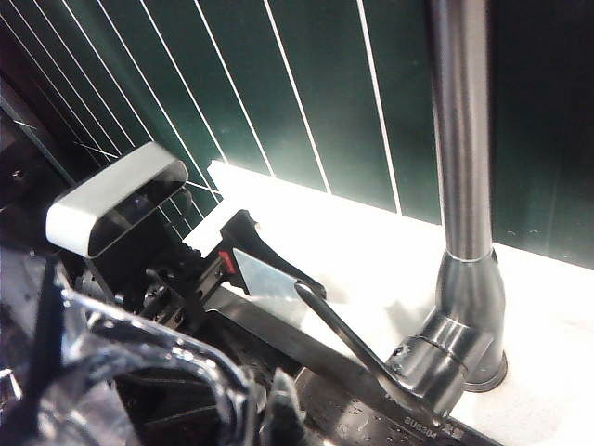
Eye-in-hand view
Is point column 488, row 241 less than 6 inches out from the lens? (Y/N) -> N
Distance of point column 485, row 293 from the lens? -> 23.3 centimeters
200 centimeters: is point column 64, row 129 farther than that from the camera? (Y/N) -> N
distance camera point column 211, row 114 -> 44.8 centimeters
